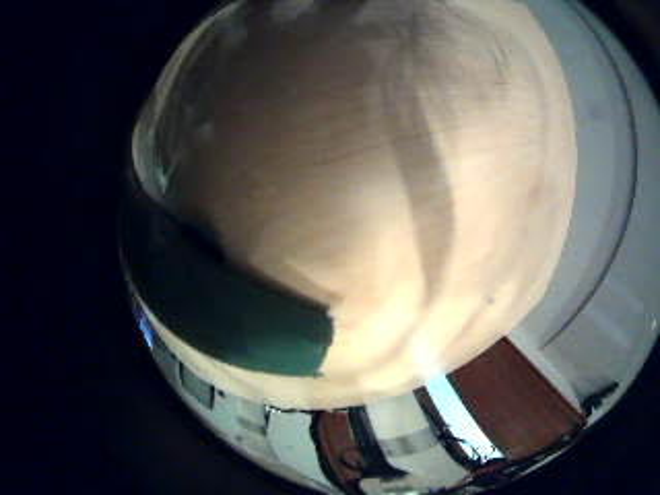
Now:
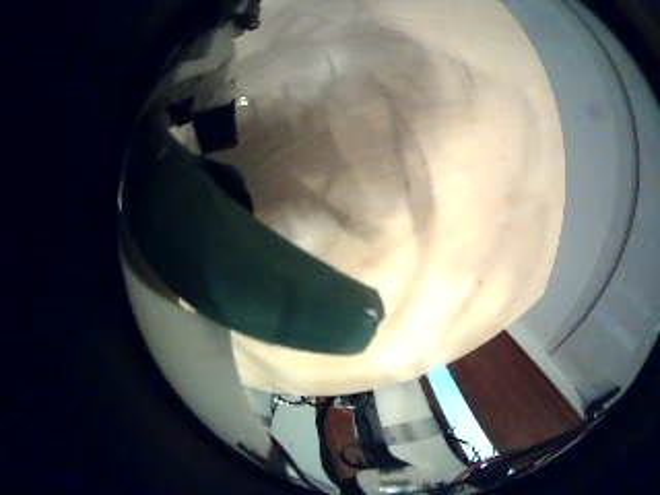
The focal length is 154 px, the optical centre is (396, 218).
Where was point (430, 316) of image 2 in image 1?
[432, 338]
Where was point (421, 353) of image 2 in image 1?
[420, 370]
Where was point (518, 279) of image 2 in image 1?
[525, 284]
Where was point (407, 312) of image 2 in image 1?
[406, 339]
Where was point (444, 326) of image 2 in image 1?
[447, 344]
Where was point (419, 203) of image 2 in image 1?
[429, 199]
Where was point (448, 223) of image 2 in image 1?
[466, 229]
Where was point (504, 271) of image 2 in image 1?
[515, 278]
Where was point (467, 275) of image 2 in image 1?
[479, 290]
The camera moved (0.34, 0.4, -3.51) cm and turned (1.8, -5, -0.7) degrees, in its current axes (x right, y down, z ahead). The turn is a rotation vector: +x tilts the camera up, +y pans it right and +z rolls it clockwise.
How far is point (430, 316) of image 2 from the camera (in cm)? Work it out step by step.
Match in image 1: (432, 338)
Lens distortion: too large to triangulate
Estimated depth ~ 12.6 cm
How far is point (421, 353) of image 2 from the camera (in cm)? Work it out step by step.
Match in image 1: (420, 370)
Lens distortion: too large to triangulate
Estimated depth ~ 15.0 cm
